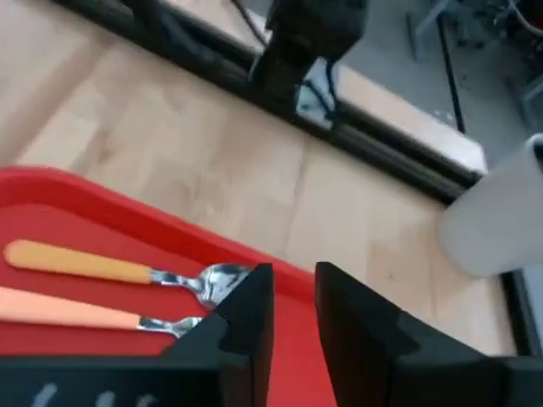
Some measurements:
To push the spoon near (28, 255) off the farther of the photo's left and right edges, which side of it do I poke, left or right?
left
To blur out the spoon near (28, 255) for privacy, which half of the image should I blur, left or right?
left
